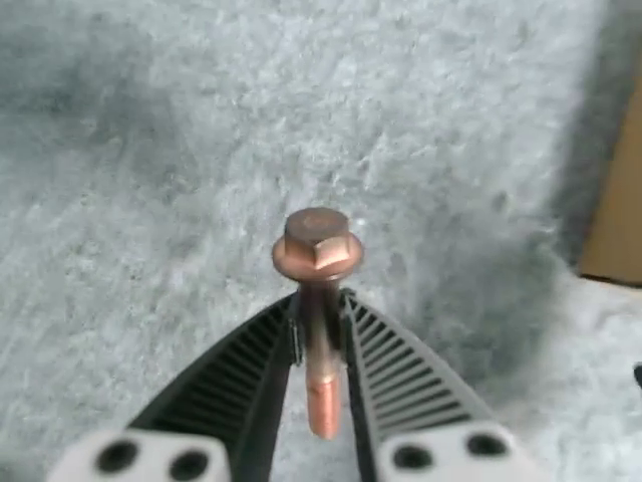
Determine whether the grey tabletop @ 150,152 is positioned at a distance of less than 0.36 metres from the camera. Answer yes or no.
yes
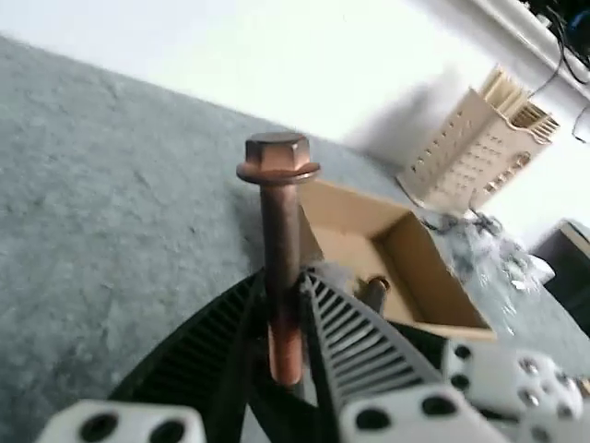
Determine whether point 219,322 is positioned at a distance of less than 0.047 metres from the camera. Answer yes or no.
no
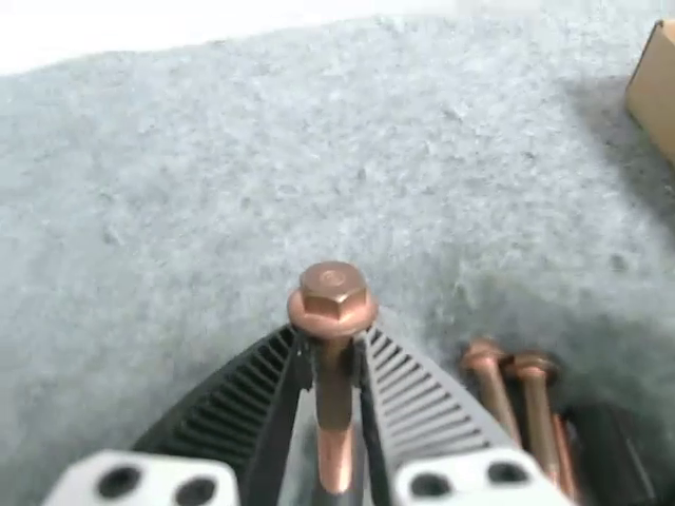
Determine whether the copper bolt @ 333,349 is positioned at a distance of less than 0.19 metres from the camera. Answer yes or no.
yes
